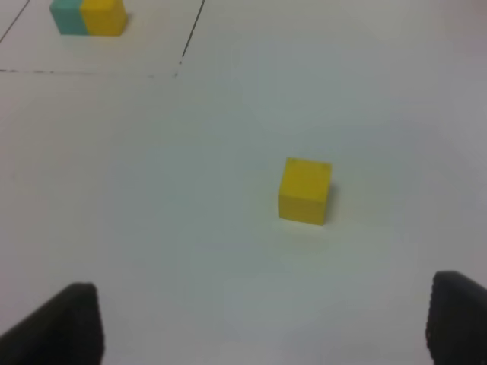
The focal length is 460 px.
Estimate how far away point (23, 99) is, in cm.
53.0
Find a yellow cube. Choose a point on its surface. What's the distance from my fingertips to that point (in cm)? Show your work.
Where the fingertips would meet: pixel (254, 298), depth ≈ 12.0 cm
Yellow cube: pixel (304, 190), depth ≈ 38.8 cm
Ahead = object depth − fingertip depth = 38.8 − 12.0 = 26.8 cm
Right of the fingertips ≈ 4.8 cm
Down from the fingertips ≈ -2.4 cm
Straight-line distance = √(ahead² + right² + down²) = √(26.8² + 4.8² + (-2.4)²) = 27.3 cm
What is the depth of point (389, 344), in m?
0.342
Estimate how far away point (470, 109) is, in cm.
48.7
